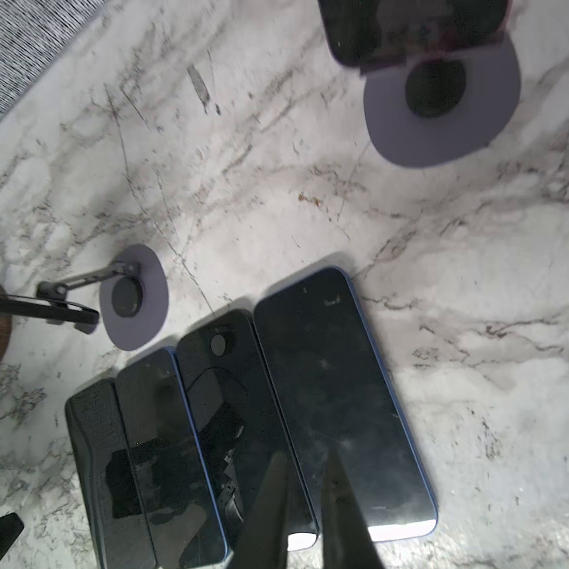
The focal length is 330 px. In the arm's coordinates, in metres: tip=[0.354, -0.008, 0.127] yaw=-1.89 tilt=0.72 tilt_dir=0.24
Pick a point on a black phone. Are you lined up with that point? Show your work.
Black phone: pixel (339, 404)
Going straight down, the gripper lands at: (371, 399)
Offset right in the picture ~ -0.019 m
Offset up in the picture ~ -0.004 m
Picture right, in the arm's axes = (cos(yaw), sin(yaw)) = (cos(-1.89), sin(-1.89)) = (-0.314, -0.949)
Picture up, in the arm's axes = (-sin(yaw), cos(yaw)) = (0.949, -0.314)
Move = offset right * picture right + offset up * picture up = -0.019 * (-0.314, -0.949) + (-0.004) * (0.949, -0.314) = (0.002, 0.019) m
New position = tip + move = (0.354, -0.008) + (0.002, 0.019) = (0.356, 0.011) m
Length of the move = sqrt(0.002**2 + 0.019**2) = 0.019 m
Lined up (within 0.02 m)? 0.019 < 0.02, so yes
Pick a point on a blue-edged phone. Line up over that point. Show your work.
Blue-edged phone: pixel (175, 493)
Going straight down, the gripper lands at: (371, 399)
Offset right in the picture ~ -0.147 m
Offset up in the picture ~ -0.075 m
Picture right, in the arm's axes = (cos(yaw), sin(yaw)) = (cos(-1.89), sin(-1.89)) = (-0.314, -0.949)
Picture up, in the arm's axes = (-sin(yaw), cos(yaw)) = (0.949, -0.314)
Move = offset right * picture right + offset up * picture up = -0.147 * (-0.314, -0.949) + (-0.075) * (0.949, -0.314) = (-0.025, 0.163) m
New position = tip + move = (0.354, -0.008) + (-0.025, 0.163) = (0.329, 0.155) m
Length of the move = sqrt((-0.025)**2 + 0.163**2) = 0.165 m
Lined up before moving (within 0.02 m)? 0.165 >= 0.02, so no
